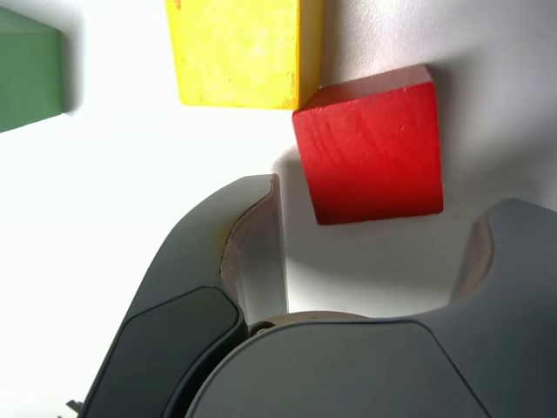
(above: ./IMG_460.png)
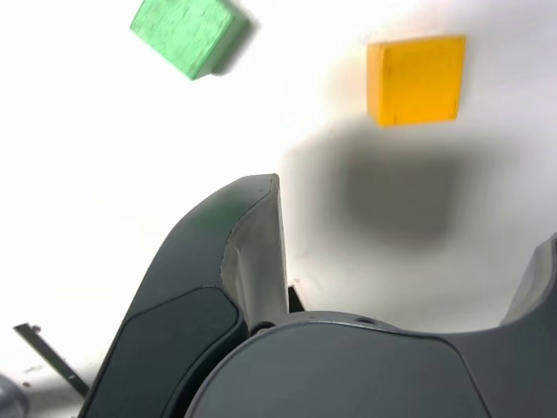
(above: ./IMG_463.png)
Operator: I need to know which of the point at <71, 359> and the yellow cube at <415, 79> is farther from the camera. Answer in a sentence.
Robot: I'd go with the point at <71, 359>.
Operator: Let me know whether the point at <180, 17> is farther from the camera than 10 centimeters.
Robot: yes
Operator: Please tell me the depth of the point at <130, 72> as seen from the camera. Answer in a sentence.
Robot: I'd say 21.8 centimeters.
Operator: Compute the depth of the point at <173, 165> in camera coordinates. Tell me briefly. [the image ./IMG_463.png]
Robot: Depth: 24.5 centimeters.
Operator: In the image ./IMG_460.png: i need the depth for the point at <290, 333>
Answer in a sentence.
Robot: It's roughly 6.1 centimeters from the lens.
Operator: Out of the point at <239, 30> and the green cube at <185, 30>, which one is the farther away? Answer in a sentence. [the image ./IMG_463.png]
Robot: The point at <239, 30> is the more distant one.
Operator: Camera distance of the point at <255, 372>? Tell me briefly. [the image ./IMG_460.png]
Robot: Close to 5.5 centimeters.
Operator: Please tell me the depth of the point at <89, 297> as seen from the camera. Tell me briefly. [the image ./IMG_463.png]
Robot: Approximately 31.3 centimeters.
